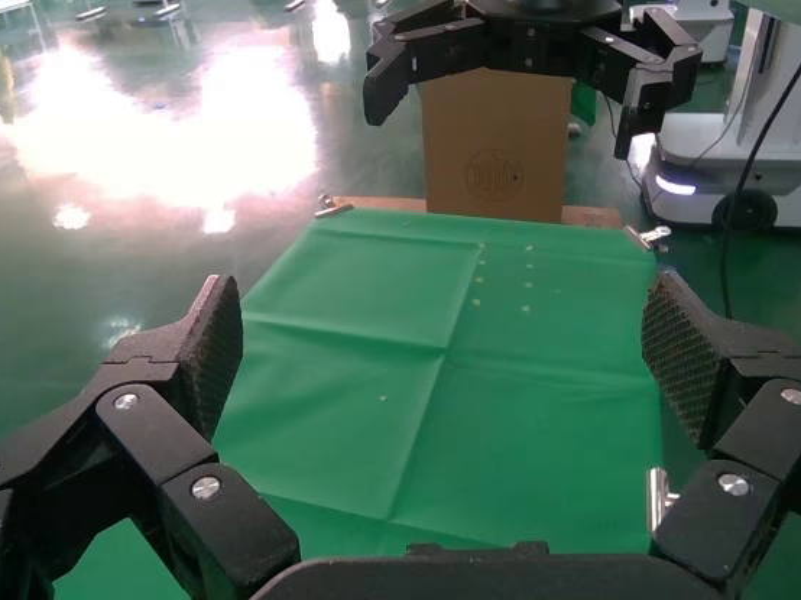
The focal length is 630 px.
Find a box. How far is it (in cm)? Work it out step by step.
Location: (495, 116)
Endpoints: (424, 139), (566, 149)
Size in the image = √((566 - 424)² + (149 - 139)²) = 142 px
Actual size ≈ 35.4 cm
Distance = focal length × actual size / size in the image = 630 × 35.4 / 142 = 157.1 cm
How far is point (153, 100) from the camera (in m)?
3.228
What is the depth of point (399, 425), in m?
0.713
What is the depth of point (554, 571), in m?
0.070
